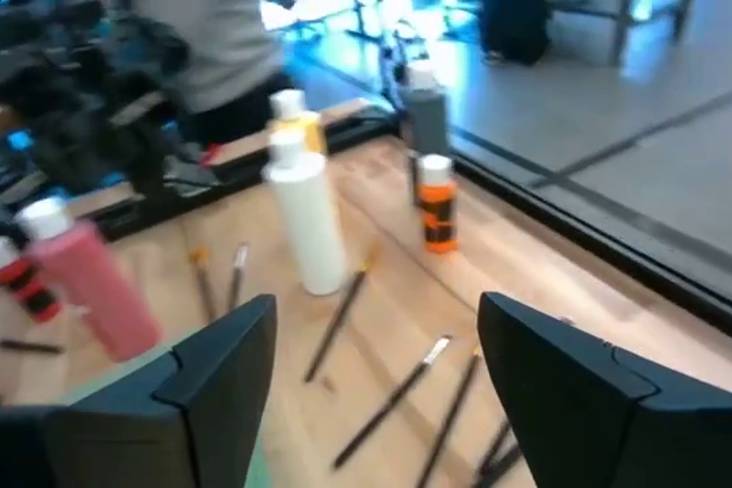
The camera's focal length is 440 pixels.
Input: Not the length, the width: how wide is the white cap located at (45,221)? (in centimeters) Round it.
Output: around 3 cm
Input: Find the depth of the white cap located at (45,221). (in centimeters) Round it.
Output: around 34 cm
